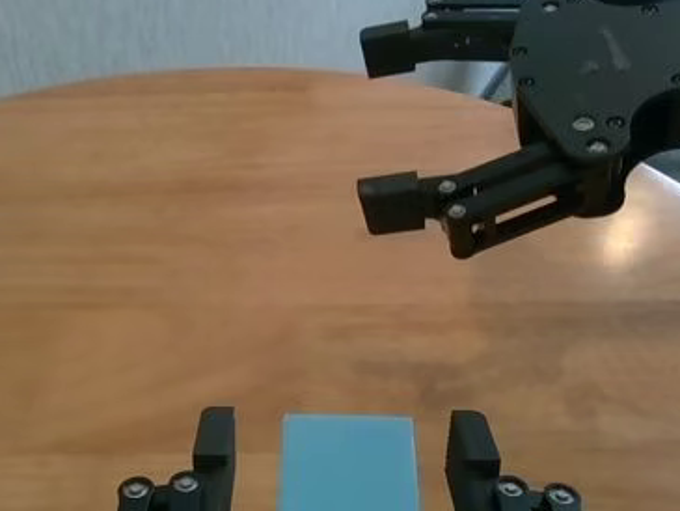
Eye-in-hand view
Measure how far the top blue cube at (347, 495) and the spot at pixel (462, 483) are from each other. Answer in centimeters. 2.6
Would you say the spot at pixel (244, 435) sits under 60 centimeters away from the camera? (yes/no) Yes
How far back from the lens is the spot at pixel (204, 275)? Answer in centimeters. 33.8
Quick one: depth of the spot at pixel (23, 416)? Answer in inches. 10.8
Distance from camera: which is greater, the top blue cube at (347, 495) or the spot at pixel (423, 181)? spot at pixel (423, 181)
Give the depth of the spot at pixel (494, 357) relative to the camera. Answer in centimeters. 30.3
